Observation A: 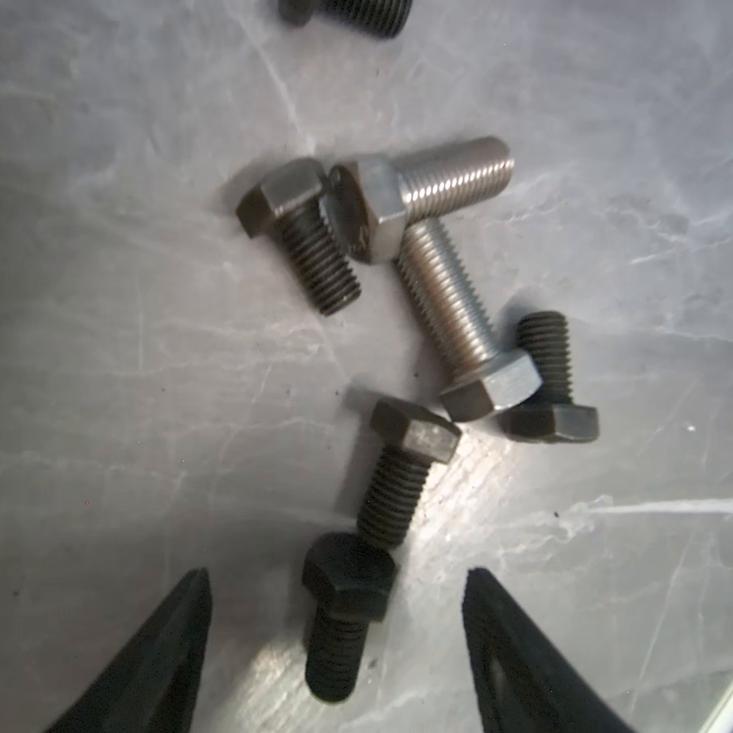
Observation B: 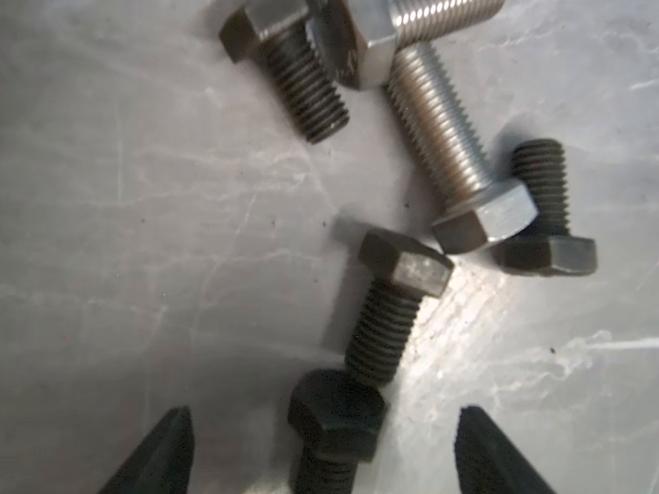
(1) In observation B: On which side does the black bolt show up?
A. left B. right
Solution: B
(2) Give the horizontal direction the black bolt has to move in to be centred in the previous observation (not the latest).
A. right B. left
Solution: B
